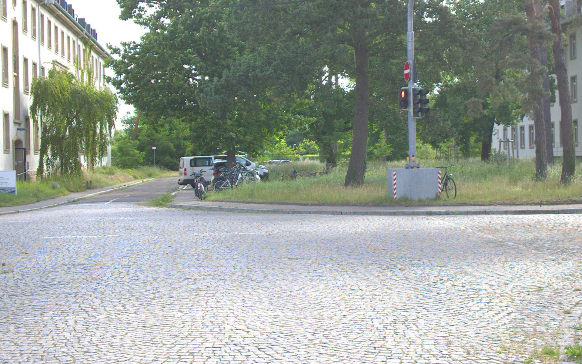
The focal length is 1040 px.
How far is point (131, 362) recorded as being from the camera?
305 inches

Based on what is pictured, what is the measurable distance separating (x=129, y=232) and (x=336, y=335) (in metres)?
13.1

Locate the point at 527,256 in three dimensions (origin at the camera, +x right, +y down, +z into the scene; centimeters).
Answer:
(363, 118, 1578)

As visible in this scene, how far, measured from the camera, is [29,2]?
59.7 meters

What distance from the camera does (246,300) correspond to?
36.3ft

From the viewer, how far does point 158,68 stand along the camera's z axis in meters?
51.3

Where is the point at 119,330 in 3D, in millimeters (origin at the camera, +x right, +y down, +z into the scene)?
(-1501, 1343, 9210)

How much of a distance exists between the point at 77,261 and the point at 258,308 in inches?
230

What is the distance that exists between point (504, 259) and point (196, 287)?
5.35 m

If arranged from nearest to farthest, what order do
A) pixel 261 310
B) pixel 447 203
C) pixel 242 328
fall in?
pixel 242 328
pixel 261 310
pixel 447 203

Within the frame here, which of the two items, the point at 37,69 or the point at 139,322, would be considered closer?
the point at 139,322

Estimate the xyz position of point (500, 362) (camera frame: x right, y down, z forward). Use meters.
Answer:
(1.60, 1.39, 7.87)

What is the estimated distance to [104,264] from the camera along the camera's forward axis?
49.6 ft

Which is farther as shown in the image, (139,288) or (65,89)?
(65,89)

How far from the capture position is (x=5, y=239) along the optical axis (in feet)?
67.6

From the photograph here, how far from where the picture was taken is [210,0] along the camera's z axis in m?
52.4

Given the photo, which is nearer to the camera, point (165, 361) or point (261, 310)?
point (165, 361)

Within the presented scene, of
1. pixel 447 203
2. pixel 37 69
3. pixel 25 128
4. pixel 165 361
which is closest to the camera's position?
pixel 165 361

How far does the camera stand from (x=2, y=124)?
173ft

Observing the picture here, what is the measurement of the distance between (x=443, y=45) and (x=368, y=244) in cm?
2251

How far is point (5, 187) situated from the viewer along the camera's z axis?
136 feet

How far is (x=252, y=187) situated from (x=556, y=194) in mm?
11636

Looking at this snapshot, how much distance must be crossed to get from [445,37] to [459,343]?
25.7 metres
